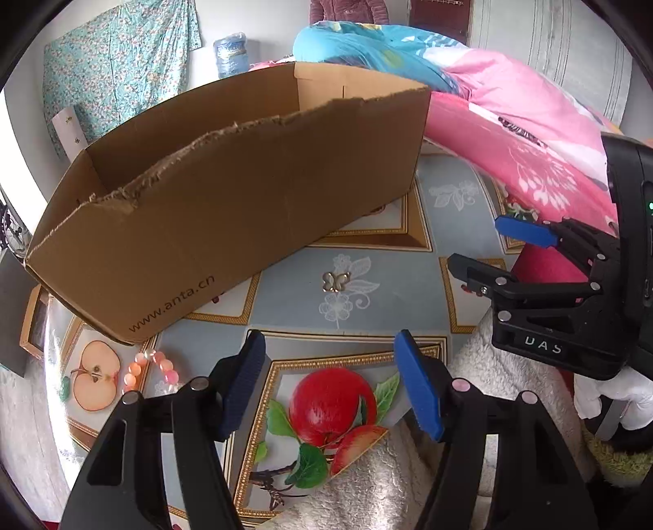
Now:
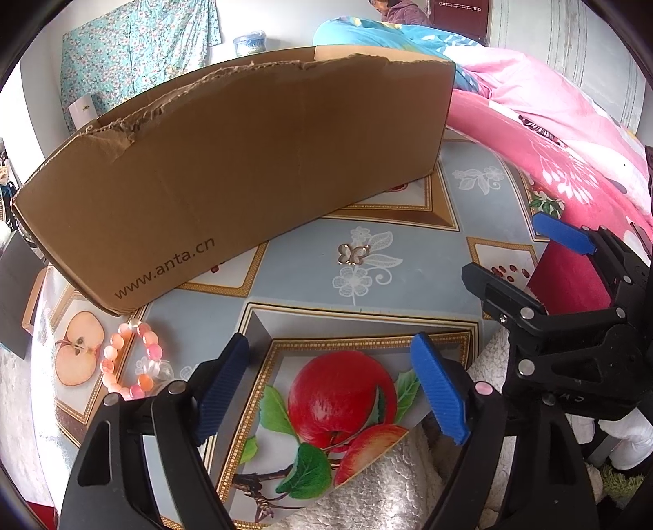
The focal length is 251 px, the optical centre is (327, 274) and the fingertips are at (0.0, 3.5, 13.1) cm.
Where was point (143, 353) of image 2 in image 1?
[160, 378]
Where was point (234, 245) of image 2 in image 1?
[231, 278]
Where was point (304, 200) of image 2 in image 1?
[291, 235]
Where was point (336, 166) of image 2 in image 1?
[318, 203]
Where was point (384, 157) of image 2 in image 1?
[362, 187]
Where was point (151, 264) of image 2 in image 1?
[160, 302]
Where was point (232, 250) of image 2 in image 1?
[229, 282]
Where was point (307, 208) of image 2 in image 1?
[293, 240]
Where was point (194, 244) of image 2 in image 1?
[197, 282]
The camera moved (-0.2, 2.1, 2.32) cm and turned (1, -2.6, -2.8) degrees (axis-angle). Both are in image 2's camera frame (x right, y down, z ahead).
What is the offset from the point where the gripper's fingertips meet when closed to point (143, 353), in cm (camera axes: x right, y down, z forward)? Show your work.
Match in image 1: (160, 378)
Lens distortion: large, but it mostly cancels out here
Corrected for the turn = (160, 378) rotated by (-1, 2.6, 2.8) degrees = (170, 372)
Shift in x = 170 − 143 = 27 px
Pixels from centre = 170 − 327 = -157 px
Depth = (focal length × move right − pixels from centre × move ahead) / shift = (251 × (-0.2) − (-157) × 2.32) / 27 = (-50.2 − (-364.24)) / 27 = 314.04 / 27 = 11.6 cm
Right of the camera ≈ -11.1 cm
Down from the camera ≈ 4.7 cm
Offset = (right, down, depth) − fingertips = (-11.1, 4.7, 11.6) − (0.0, 3.5, 13.1) = (-11.1, 1.2, -1.5) cm
Between the fingers? no
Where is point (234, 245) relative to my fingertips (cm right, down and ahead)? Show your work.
Match in image 1: (231, 278)
Lens distortion: small
Corrected for the turn = (231, 278) rotated by (-1, 2.6, 2.8) degrees = (244, 278)
Shift in y = 278 − 245 = 33 px
Pixels from centre = 278 − 274 = 4 px
Depth = (focal length × move down − pixels from centre × move ahead) / shift = (251 × 2.1 − 4 × 2.32) / 33 = (527.1 − 9.28) / 33 = 517.82 / 33 = 15.7 cm
Right of the camera ≈ -6.1 cm
Down from the camera ≈ -1.9 cm
Offset = (right, down, depth) − fingertips = (-6.1, -1.9, 15.7) − (0.0, 3.5, 13.1) = (-6.1, -5.4, 2.6) cm
Between the fingers? no
